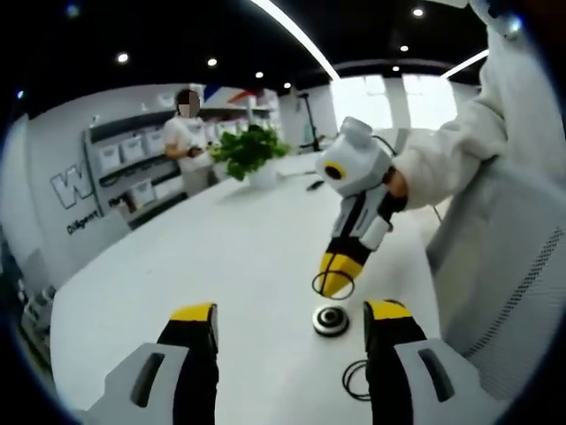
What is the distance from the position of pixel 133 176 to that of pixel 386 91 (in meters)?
5.779

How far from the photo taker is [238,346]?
0.190 meters

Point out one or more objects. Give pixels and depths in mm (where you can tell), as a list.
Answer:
- wheel [331, 320]: 188 mm
- person [189, 135]: 1266 mm
- ring [332, 285]

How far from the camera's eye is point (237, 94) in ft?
11.173

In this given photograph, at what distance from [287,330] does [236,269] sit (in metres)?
0.177

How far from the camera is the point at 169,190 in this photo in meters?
2.101

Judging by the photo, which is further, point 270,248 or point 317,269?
point 270,248

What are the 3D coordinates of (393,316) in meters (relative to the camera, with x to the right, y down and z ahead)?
(0.058, 0.054, 0.080)

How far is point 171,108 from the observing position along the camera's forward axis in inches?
67.53

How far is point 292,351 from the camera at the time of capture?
17.6 centimetres

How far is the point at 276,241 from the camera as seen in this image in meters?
0.414

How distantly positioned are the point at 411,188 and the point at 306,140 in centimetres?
207.7

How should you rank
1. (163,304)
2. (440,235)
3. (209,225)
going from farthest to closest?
(209,225), (163,304), (440,235)

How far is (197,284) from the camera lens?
12.46 inches

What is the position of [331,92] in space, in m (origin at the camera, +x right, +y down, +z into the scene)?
(1.220, -3.478, 4.277)

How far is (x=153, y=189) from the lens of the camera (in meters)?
1.873

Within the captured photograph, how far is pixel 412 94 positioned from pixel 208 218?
5.572 m

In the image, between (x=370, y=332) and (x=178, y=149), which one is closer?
(x=370, y=332)
